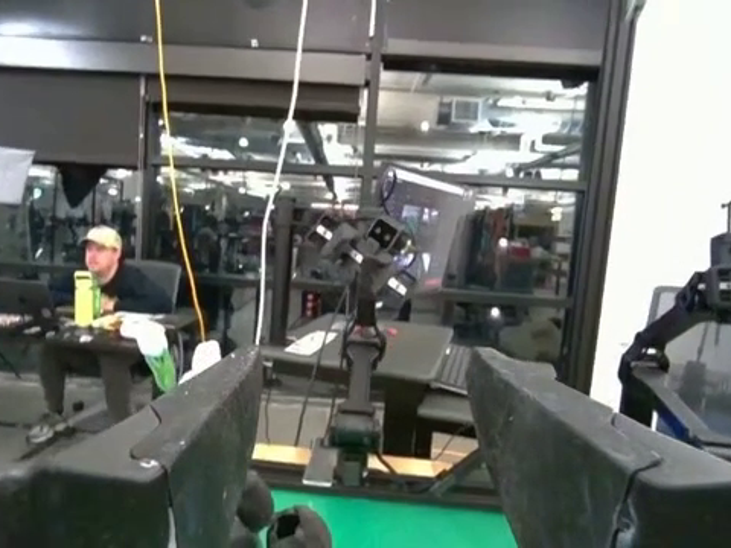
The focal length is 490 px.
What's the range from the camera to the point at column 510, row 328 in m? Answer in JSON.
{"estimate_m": 3.92}
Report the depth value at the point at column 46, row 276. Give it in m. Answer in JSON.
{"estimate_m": 3.37}
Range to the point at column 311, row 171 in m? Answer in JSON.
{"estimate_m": 3.56}
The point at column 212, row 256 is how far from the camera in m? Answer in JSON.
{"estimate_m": 3.60}
